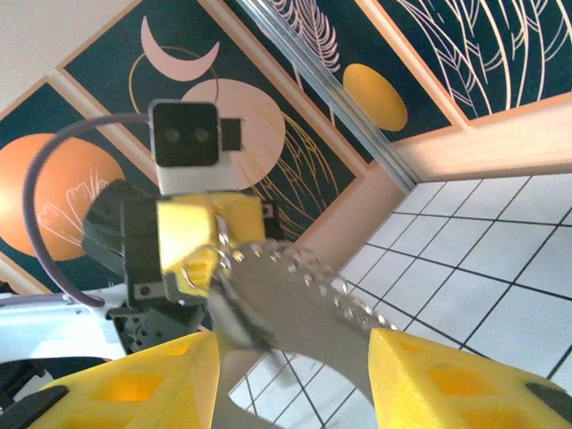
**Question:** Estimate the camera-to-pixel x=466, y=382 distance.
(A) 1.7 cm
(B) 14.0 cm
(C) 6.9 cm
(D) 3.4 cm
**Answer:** (C)

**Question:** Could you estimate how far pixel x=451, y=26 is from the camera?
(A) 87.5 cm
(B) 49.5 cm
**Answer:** (B)

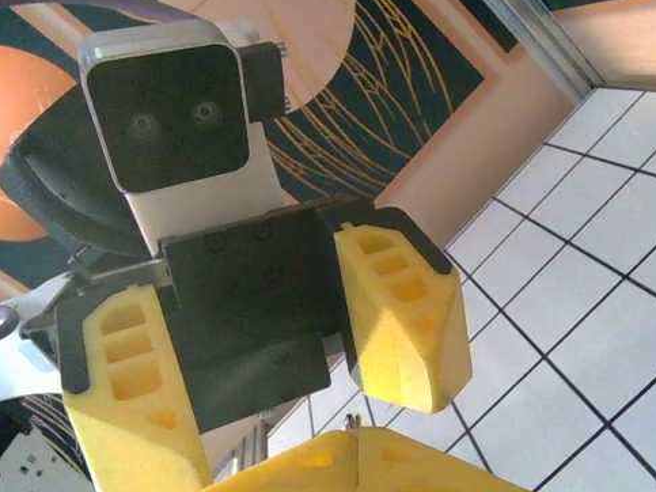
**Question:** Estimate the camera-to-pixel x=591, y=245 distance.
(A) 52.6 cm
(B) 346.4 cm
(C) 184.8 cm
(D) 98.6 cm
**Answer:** (A)

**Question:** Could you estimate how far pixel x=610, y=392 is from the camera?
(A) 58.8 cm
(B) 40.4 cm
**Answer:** (B)

